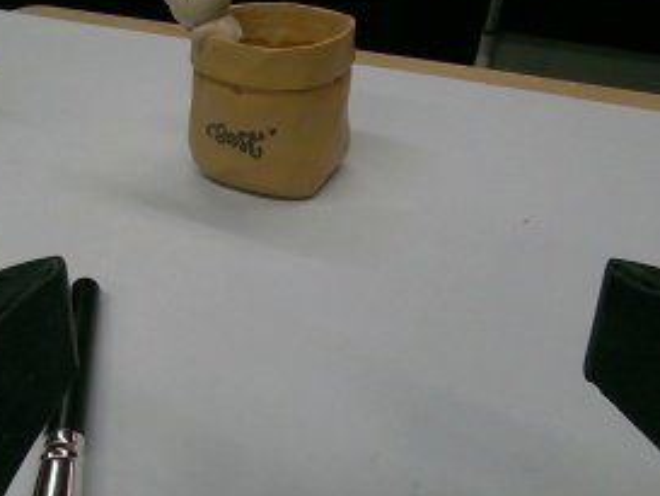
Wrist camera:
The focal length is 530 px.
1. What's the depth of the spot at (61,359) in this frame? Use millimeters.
77 mm
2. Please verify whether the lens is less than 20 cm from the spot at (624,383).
Yes
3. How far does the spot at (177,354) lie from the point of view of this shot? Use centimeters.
18.8 cm
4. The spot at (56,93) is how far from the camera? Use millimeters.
374 mm
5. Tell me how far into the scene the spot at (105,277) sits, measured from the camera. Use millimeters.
219 mm
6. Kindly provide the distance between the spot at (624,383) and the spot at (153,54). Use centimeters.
45.3 cm
